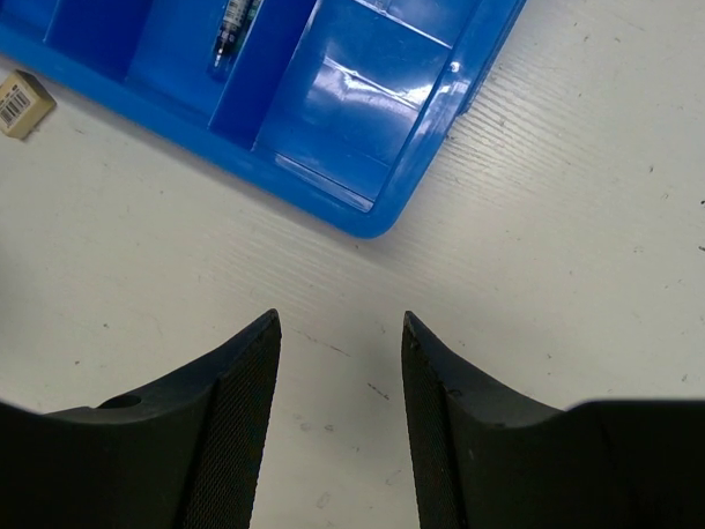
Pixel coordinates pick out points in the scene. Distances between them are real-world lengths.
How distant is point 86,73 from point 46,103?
11.3 cm

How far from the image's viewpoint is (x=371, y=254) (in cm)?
26.1

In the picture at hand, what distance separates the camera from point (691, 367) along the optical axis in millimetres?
248

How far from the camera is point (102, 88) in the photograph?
0.588ft

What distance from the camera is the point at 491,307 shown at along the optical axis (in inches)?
10.12

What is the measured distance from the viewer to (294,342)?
27.6 cm

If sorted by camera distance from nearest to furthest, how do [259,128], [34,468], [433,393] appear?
[34,468] → [433,393] → [259,128]

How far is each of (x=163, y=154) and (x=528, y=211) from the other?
8.32 inches

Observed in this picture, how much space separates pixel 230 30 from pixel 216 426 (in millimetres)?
220

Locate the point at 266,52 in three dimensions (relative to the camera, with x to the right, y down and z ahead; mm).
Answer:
(-40, -100, 214)

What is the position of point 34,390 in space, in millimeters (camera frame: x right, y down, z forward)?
(-216, 86, 305)

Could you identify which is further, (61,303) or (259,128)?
(61,303)

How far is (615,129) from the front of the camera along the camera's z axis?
0.767ft

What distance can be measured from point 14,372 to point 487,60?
0.344 m

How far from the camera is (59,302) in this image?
29.1 cm

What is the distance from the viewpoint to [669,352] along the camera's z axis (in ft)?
0.815

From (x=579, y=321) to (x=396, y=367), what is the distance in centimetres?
10.7

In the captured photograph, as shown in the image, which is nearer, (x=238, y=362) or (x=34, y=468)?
(x=34, y=468)

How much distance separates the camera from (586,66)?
0.231m

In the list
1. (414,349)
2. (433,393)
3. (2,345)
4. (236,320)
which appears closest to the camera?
(433,393)

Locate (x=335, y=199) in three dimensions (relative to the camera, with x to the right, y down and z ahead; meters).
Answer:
(-0.006, -0.025, 0.177)

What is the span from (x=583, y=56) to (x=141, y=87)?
9.35 inches

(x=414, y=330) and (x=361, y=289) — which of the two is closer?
(x=414, y=330)
